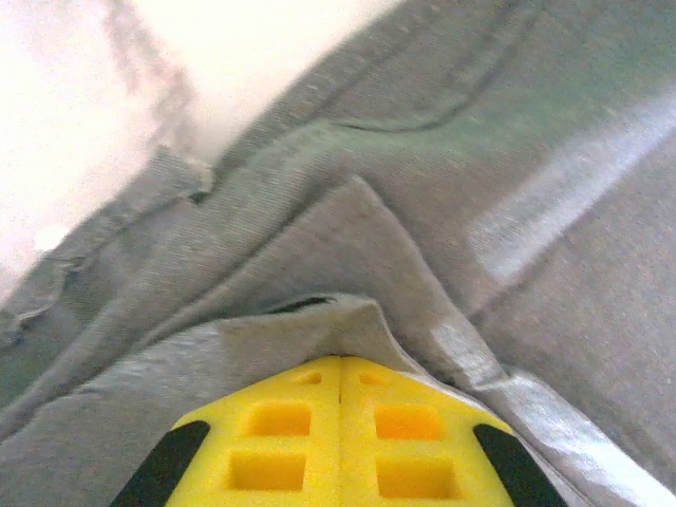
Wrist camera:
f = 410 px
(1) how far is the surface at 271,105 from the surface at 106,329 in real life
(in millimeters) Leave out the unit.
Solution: 56
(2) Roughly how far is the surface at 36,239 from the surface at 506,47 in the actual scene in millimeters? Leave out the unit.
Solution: 103
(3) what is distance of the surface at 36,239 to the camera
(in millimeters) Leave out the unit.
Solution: 81
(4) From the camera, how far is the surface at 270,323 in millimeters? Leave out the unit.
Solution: 81
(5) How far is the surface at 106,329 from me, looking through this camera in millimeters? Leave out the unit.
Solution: 83
